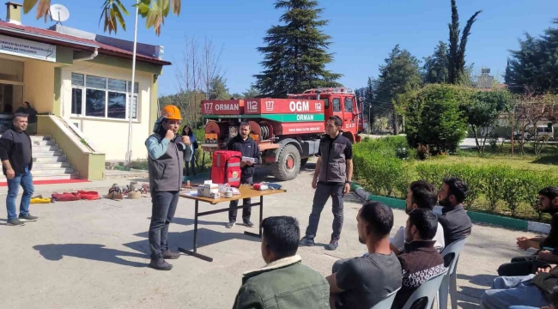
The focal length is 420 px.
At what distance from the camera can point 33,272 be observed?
4.42m

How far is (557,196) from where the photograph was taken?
3.87 meters

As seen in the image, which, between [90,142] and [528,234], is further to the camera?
[90,142]

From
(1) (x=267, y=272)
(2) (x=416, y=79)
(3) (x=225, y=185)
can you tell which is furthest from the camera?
(2) (x=416, y=79)

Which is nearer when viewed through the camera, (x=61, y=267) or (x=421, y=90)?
(x=61, y=267)

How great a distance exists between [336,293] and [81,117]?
557 inches

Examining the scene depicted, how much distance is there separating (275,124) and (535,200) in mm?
6585

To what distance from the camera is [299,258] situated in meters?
2.01

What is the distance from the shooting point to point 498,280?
130 inches

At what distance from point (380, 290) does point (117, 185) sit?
859cm

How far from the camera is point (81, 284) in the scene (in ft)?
13.6

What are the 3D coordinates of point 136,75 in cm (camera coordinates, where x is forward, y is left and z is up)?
(1630, 555, 307)

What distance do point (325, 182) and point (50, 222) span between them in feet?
14.3

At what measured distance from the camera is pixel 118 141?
15617 mm

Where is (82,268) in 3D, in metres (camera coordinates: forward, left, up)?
(4.61, 2.17, -1.26)

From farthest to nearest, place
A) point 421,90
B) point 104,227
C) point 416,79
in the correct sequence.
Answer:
1. point 416,79
2. point 421,90
3. point 104,227

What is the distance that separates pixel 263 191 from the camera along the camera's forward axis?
5559 mm

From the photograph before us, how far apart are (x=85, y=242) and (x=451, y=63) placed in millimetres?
37158

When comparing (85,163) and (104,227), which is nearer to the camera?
(104,227)

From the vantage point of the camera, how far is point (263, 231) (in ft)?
6.91

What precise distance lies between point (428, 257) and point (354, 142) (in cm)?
1212

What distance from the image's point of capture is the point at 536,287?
2.95 m

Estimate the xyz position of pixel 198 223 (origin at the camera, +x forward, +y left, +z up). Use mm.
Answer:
(6883, 1325, -1141)
